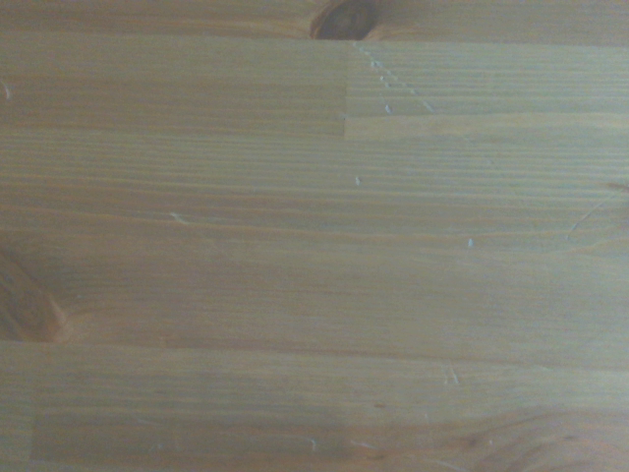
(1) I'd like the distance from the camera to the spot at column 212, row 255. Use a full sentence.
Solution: The distance between the lens and the spot at column 212, row 255 is 0.255 meters.
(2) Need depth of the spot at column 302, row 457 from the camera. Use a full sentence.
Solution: From the lens, the spot at column 302, row 457 is about 0.239 meters away.
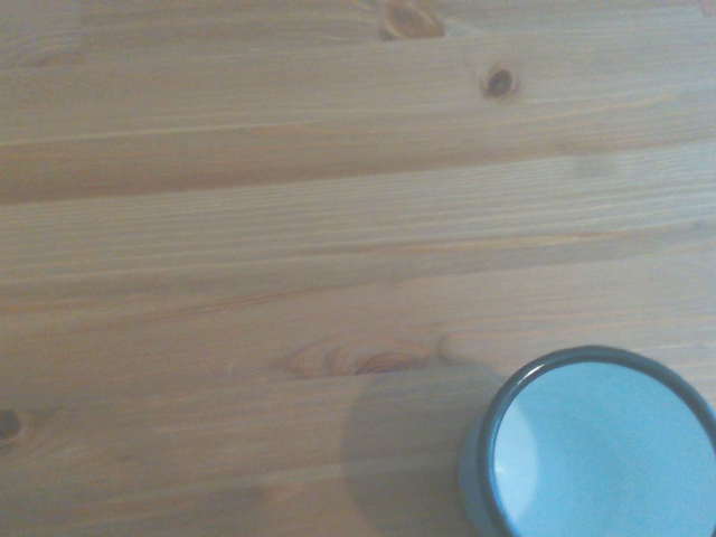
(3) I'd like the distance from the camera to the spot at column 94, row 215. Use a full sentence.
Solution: The distance between the lens and the spot at column 94, row 215 is 0.341 meters.
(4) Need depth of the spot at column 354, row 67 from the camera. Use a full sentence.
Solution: From the lens, the spot at column 354, row 67 is about 0.372 meters away.
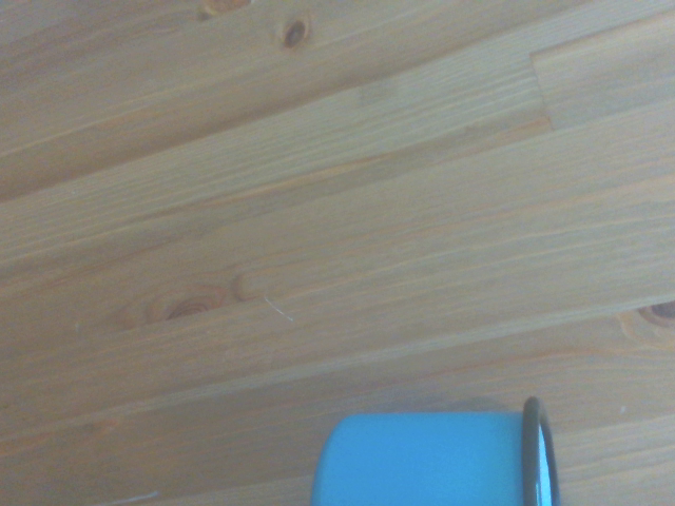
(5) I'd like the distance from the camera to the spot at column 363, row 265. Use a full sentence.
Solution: The distance between the lens and the spot at column 363, row 265 is 0.331 meters.
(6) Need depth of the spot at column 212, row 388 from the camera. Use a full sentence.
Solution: From the lens, the spot at column 212, row 388 is about 0.333 meters away.
